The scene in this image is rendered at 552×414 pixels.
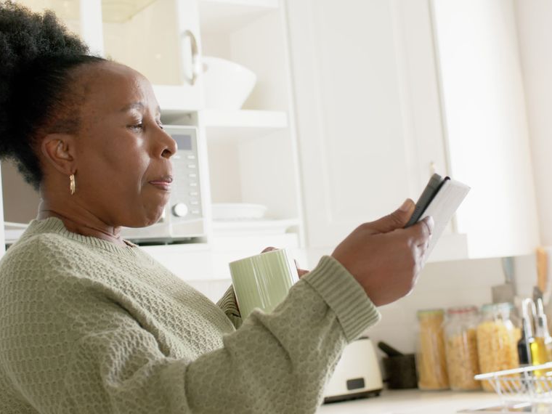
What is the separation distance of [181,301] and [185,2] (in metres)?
1.48

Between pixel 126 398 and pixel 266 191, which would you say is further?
pixel 266 191

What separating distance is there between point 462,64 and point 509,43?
12.3 inches

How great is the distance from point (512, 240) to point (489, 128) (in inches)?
13.8

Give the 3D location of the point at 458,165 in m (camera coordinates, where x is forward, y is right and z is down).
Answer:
(2.44, 0.53, -0.12)

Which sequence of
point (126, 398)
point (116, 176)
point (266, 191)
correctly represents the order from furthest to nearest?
point (266, 191) → point (116, 176) → point (126, 398)

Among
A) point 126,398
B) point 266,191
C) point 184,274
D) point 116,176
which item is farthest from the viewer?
point 266,191

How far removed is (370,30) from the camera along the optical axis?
2503mm

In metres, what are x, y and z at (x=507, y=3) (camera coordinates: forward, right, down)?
(2.76, 0.75, -0.66)

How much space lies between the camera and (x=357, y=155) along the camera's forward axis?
8.14 ft

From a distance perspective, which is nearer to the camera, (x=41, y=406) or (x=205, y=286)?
(x=41, y=406)

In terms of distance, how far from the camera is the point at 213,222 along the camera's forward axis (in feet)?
7.50

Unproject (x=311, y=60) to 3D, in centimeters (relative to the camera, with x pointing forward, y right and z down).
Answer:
(250, 11, -43)

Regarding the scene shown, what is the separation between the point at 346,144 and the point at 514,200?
1.91 feet

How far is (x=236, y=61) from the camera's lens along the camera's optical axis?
8.95ft

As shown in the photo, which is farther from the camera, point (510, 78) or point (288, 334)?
point (510, 78)

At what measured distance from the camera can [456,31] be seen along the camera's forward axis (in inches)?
99.6

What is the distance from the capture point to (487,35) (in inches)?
105

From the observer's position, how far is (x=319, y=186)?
2.47 m

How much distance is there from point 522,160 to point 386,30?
2.07 ft

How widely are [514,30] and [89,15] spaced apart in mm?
1437

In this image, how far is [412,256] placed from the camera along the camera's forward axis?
77 cm

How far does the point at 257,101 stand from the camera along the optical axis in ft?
8.55
